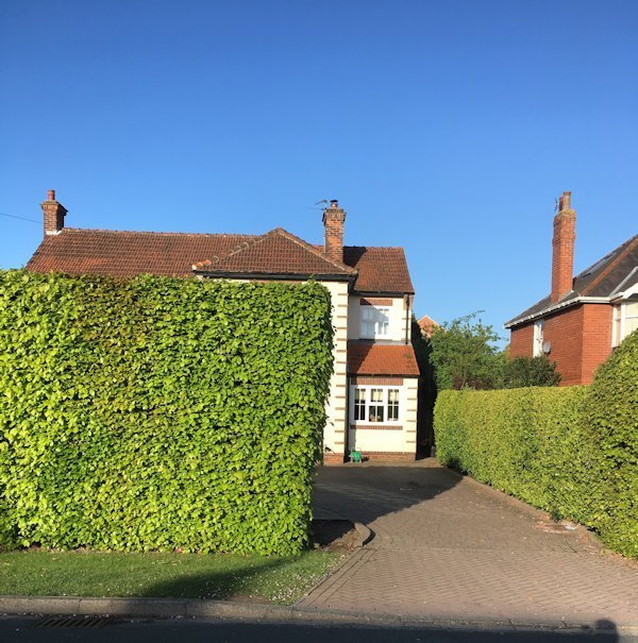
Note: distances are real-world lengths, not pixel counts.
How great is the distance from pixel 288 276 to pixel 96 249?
8.43m

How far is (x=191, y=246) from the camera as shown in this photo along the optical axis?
24469 millimetres

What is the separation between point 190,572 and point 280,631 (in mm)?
1840

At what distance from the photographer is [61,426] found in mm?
7965

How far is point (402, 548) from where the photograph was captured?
29.2 ft

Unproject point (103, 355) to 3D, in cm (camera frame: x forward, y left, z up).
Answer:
(809, 284, -45)

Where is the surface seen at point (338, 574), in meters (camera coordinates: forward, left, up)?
(7.30, -0.23, -3.02)

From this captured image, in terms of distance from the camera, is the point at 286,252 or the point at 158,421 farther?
the point at 286,252

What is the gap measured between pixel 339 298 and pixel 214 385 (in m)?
13.0

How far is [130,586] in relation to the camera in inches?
255

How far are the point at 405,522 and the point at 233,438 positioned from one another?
4537 millimetres

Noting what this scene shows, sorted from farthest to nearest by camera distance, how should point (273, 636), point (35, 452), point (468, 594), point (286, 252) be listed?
point (286, 252), point (35, 452), point (468, 594), point (273, 636)

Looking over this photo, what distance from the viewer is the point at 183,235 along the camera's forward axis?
25.0 metres

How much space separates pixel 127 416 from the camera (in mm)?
8070

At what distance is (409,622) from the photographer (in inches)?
232

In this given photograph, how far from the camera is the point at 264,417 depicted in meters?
8.11

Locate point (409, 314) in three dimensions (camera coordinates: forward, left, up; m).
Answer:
(23.86, -3.54, 0.29)

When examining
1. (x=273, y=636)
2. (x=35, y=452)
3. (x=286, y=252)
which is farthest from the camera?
(x=286, y=252)

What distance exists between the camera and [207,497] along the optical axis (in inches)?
317

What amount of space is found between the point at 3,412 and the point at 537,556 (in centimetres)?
747

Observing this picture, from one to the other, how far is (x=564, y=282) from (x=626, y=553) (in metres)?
16.8

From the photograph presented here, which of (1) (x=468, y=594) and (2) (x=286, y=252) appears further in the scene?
(2) (x=286, y=252)

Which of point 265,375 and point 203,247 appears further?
point 203,247
